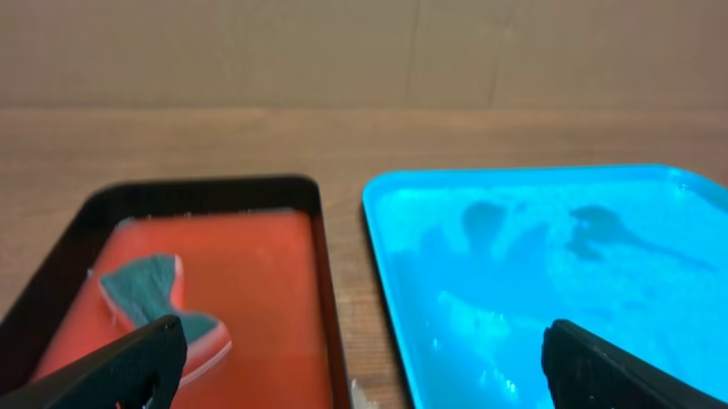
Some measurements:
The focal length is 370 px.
Is the target, the sponge, left or right of where the fingers are?
a. right
b. left
b
Fingertips to the tray @ 521,248: how far?
a. 5.3 inches
b. 10.9 inches
b
how far is the sponge in front of gripper along the direction its pointing
a. 9.0 inches
b. 4.7 inches
c. 17.5 inches
d. 33.7 inches
b
